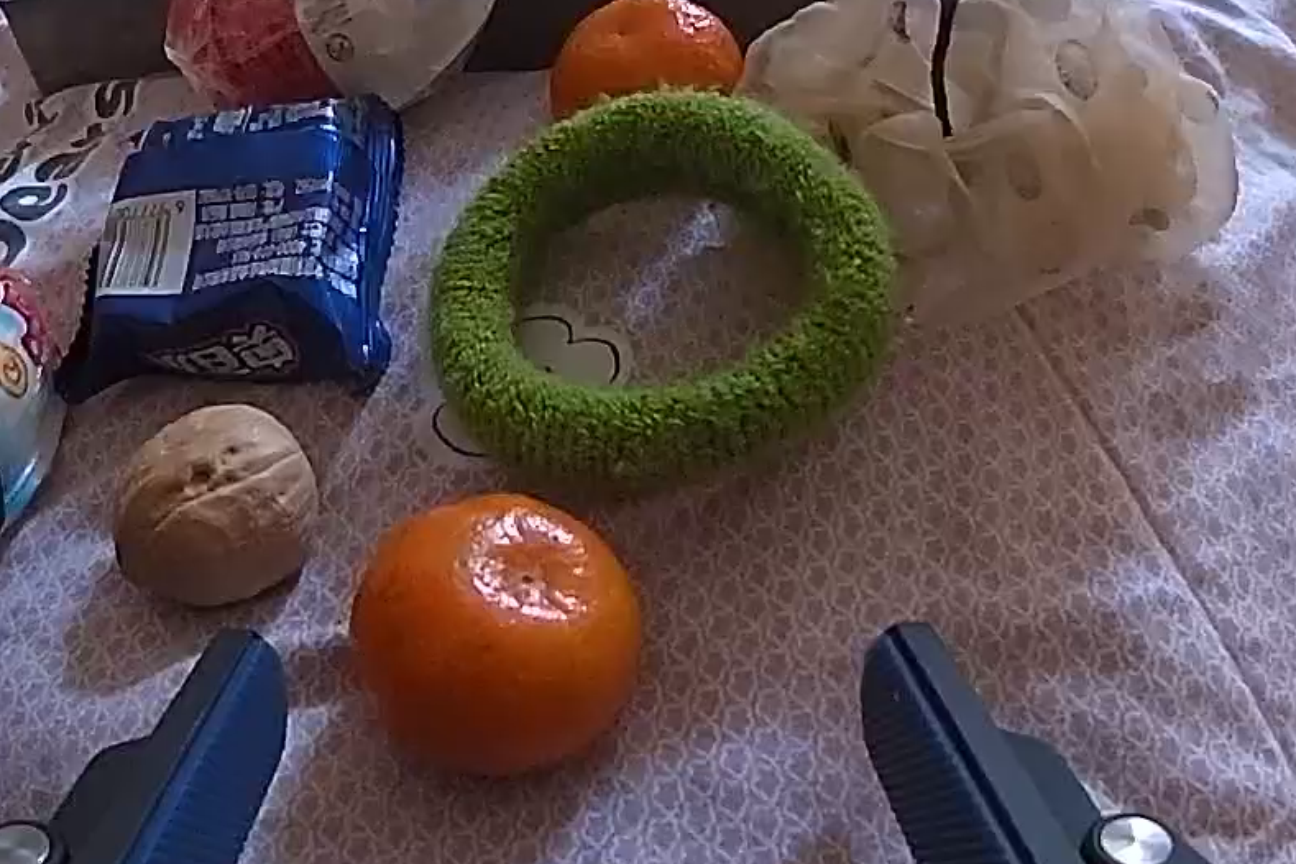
### How much jaw opening does the tangerine at 500,628 require?
~38 mm

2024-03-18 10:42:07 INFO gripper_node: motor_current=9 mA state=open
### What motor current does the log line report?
The log line reports a motor current of 9 mA.

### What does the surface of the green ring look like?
It has a fuzzy, tufted texture all the way around.

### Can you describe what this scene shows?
A two-fingered gripper reaches over a pale patterned cloth with several small items spread across it. There are orange citrus fruits, a fluffy green ring, a walnut and a blue wrapped packet. Some clear or pale plastic items sit towards the back and the left edge.

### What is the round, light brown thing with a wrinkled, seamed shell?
A walnut.

